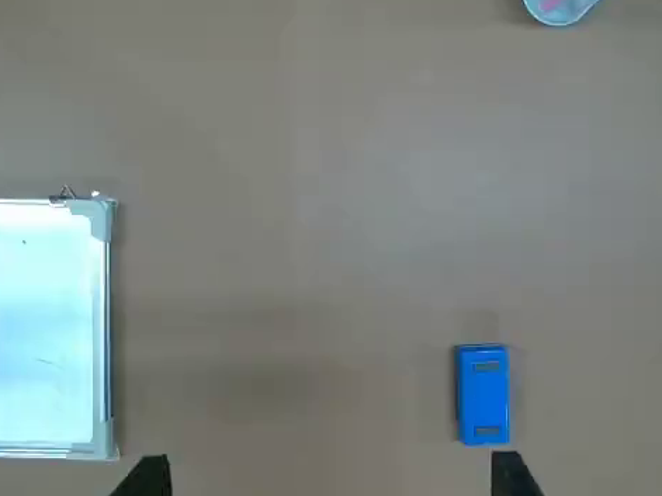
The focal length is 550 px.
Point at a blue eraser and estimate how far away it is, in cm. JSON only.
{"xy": [484, 420], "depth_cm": 60.1}
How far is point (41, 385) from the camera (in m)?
0.62
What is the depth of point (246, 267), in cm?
62.1
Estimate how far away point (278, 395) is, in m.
0.63
